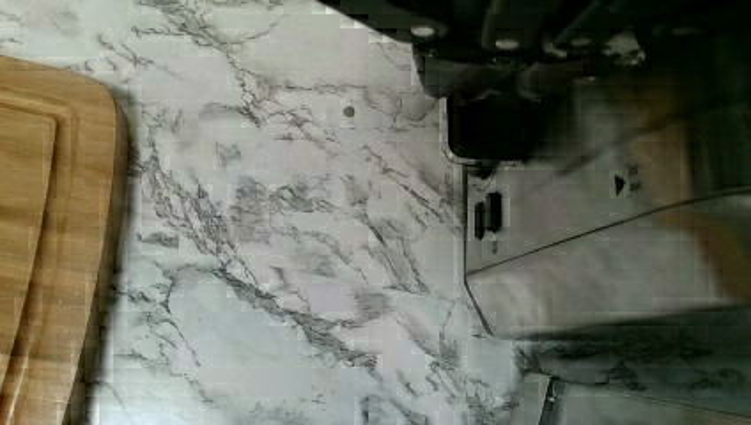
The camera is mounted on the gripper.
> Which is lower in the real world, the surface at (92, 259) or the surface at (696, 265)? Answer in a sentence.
The surface at (92, 259) is lower.
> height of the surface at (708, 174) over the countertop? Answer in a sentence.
Its height is 16.3 cm.
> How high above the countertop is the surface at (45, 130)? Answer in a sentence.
It's 1.7 cm up.
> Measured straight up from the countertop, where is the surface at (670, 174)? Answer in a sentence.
Its height is 15.5 cm.
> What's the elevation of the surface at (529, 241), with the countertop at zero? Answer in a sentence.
Its height is 9.0 cm.
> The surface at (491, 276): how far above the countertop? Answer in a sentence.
Its height is 5.4 cm.
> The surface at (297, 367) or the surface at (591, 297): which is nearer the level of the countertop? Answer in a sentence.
It's the surface at (297, 367).
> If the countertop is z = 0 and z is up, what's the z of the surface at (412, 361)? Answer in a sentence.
It's 0.0 cm up.
